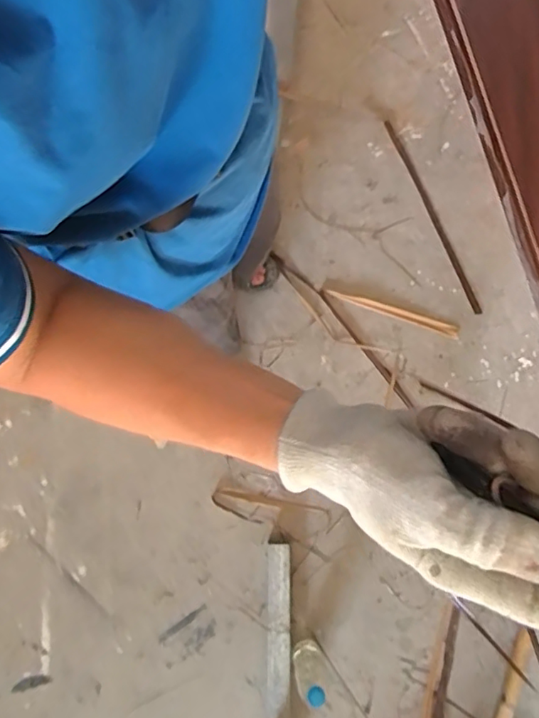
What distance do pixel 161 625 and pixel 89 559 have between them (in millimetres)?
210

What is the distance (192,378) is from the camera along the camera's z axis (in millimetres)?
289

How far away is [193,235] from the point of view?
44.6 centimetres

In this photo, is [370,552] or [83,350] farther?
[370,552]

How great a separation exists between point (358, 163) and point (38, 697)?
1392 mm

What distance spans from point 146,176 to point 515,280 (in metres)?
1.14

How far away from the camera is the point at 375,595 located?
3.929 ft

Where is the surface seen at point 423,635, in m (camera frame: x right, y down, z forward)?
(0.331, 0.594, 1.161)

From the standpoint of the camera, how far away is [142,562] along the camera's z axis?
3.884 ft

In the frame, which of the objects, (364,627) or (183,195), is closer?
(183,195)

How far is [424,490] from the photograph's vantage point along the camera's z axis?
21.5 centimetres

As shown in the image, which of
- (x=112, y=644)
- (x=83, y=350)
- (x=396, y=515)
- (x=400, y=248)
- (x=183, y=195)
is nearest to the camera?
(x=396, y=515)

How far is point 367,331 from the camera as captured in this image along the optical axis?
4.205 feet

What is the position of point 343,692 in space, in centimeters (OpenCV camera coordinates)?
(15.2, 68.9, 111.7)

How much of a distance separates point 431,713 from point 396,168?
1.23 metres

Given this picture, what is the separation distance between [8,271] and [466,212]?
1.24m

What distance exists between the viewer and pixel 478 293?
128.2 centimetres

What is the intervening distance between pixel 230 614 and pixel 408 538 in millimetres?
1080

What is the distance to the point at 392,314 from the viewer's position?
128.1cm

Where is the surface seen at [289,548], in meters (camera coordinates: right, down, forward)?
(0.044, 0.409, 1.165)

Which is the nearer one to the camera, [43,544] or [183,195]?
[183,195]

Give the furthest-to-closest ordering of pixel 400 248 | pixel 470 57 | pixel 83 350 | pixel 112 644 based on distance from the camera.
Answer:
pixel 400 248
pixel 112 644
pixel 83 350
pixel 470 57

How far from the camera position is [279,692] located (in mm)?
1091
